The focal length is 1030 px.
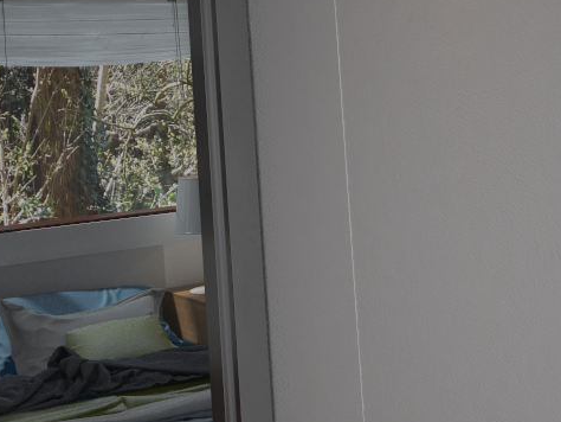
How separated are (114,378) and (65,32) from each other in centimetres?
210

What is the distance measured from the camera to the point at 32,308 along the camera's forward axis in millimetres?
5144

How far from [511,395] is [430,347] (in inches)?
5.1

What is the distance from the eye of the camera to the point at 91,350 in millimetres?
4685

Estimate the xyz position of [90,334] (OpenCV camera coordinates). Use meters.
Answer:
(-0.82, 0.52, 4.75)

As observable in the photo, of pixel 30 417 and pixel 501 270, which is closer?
pixel 501 270

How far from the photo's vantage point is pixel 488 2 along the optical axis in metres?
0.96

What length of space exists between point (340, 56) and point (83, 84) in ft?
14.8

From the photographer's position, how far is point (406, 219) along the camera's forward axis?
44.4 inches

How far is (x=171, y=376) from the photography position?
420cm

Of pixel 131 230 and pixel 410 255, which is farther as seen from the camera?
pixel 131 230

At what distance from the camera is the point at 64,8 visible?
5.47 m

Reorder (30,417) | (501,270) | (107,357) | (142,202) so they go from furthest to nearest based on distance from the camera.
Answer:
(142,202)
(107,357)
(30,417)
(501,270)

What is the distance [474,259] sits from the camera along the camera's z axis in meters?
1.03

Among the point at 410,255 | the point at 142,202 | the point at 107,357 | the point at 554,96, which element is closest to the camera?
the point at 554,96

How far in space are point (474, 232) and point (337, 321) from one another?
1.00ft

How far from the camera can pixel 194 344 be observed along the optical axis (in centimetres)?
529

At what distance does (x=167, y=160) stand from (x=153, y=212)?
325 mm

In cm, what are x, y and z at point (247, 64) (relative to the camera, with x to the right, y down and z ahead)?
(-5, -20, 141)

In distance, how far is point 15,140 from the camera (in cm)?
543

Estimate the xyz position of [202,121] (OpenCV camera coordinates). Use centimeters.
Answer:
(-11, -12, 144)

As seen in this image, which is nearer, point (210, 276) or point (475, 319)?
point (475, 319)

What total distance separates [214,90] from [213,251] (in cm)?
22
